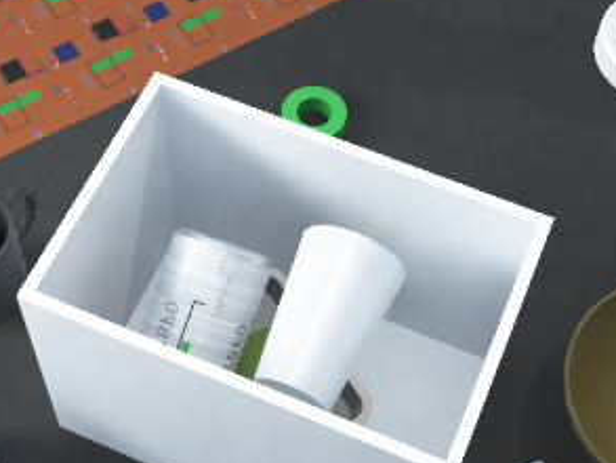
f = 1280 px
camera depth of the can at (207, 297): 880 mm.
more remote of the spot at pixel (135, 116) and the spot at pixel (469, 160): The spot at pixel (469, 160).
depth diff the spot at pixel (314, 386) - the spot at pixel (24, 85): -1502 mm.
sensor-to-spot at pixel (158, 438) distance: 939 mm.
